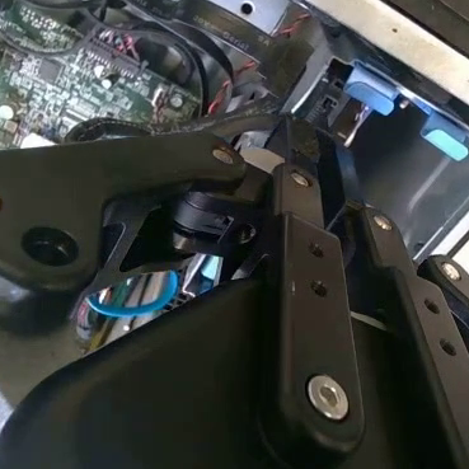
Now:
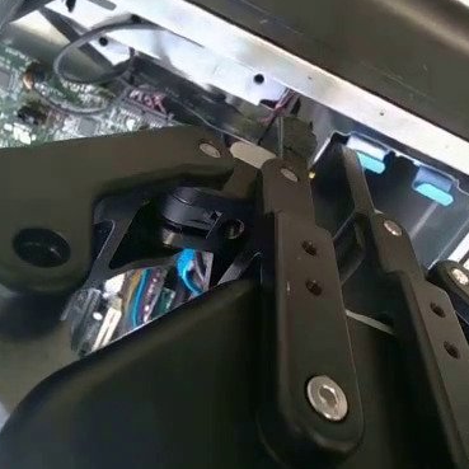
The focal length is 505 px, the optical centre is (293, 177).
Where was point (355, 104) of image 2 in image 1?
[362, 16]
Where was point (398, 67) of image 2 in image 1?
out of view
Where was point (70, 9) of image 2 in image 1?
out of view
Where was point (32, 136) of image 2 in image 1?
out of view
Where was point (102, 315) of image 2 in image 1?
hidden
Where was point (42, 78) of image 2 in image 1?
out of view
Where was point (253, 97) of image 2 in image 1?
hidden
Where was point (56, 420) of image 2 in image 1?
on the gripper
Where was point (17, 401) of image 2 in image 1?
on the gripper
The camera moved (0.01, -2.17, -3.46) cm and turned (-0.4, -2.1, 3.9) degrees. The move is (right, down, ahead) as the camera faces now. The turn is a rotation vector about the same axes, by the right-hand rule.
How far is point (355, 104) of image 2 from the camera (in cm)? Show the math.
Match in image 1: (362, 16)
Lens distortion: small
Without the rotation = (362, 16) rotated by (0.4, 2.1, -3.9) degrees = (370, 6)
Parallax in y = 6 - 104 = -98 px
Pixels from centre = 6 - 177 = -171 px
Depth = (focal length * move down - pixels from centre * move ahead) / parallax = (505 * (-2.17) - (-171) * (-3.46)) / (-98) = (-1095.85 - 591.66) / (-98) = -1687.51 / (-98) = 17.2 cm
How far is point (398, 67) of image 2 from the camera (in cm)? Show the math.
Match in image 1: out of view, so can't triangulate
Estimated depth ≈ 16.4 cm
